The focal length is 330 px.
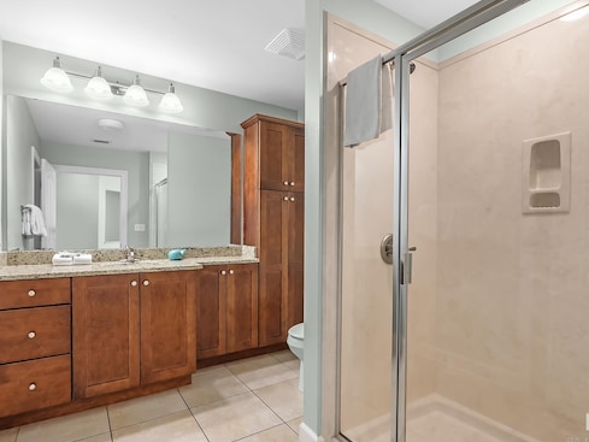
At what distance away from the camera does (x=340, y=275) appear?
5.75ft

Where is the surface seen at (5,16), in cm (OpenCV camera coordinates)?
(-176, -125, 189)

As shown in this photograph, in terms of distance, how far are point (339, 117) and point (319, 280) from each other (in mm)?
856

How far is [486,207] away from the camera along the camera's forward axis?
1.98 metres

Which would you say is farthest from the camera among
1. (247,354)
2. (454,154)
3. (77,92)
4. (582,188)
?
(247,354)

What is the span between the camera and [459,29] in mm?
1334

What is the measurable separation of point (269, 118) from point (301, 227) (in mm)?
1041

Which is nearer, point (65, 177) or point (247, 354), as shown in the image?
point (65, 177)

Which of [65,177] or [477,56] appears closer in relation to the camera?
[477,56]

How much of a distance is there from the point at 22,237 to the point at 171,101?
59.0 inches

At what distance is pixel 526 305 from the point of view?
1866 millimetres

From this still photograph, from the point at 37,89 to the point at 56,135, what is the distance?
13.1 inches

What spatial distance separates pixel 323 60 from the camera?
5.48ft

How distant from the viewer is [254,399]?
227 centimetres

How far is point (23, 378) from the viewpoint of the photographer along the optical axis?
1831 millimetres

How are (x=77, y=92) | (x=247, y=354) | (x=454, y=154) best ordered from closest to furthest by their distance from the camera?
(x=454, y=154) → (x=77, y=92) → (x=247, y=354)

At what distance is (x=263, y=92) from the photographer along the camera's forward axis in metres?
3.14

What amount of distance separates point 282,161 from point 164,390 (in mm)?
2024

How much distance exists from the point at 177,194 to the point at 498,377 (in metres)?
2.64

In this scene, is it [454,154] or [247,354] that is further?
[247,354]

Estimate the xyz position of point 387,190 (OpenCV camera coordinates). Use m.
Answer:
(0.47, -0.16, 1.72)

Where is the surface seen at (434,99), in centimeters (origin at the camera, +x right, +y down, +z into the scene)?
(83, -73, 200)

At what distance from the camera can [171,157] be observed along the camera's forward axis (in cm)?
287
